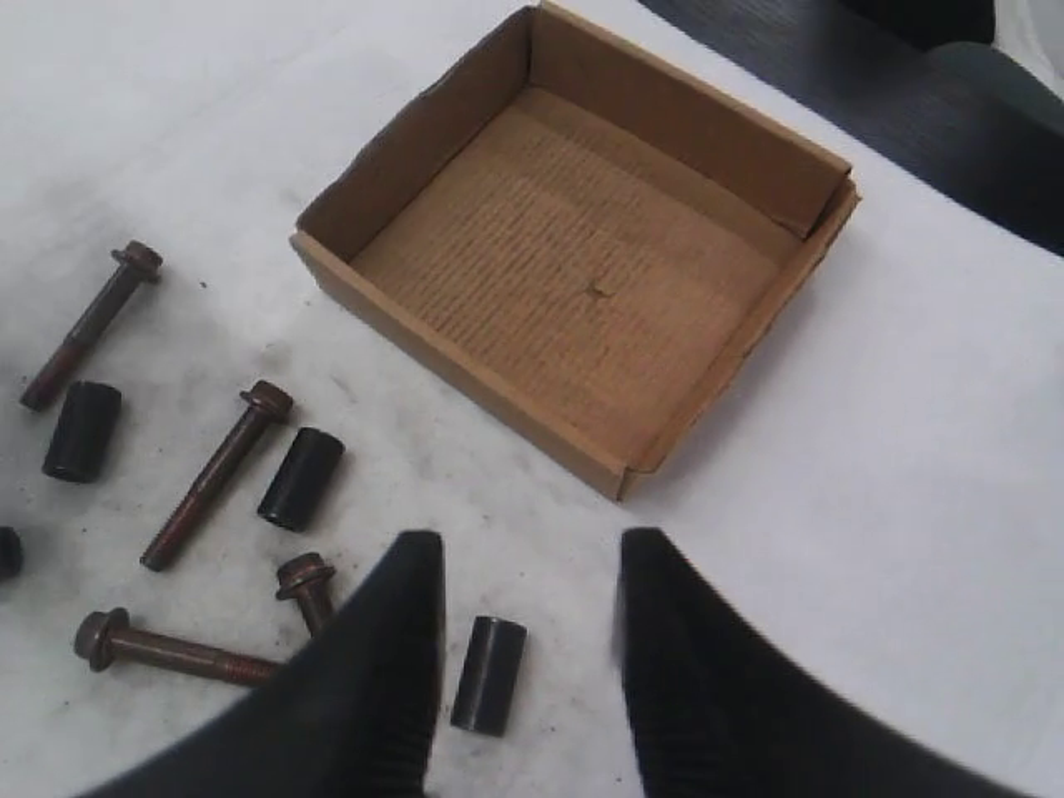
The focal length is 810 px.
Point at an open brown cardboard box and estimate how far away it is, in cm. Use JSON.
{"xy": [451, 356], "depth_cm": 27.9}
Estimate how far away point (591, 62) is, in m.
0.350
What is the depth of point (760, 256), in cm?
34.0
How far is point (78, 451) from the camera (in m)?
0.288
